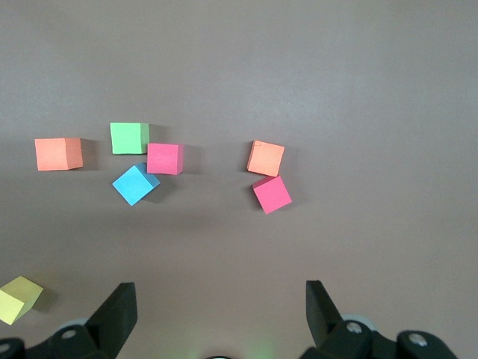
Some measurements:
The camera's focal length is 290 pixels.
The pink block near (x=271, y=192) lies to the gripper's right.
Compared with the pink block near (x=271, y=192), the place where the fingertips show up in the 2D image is lower.
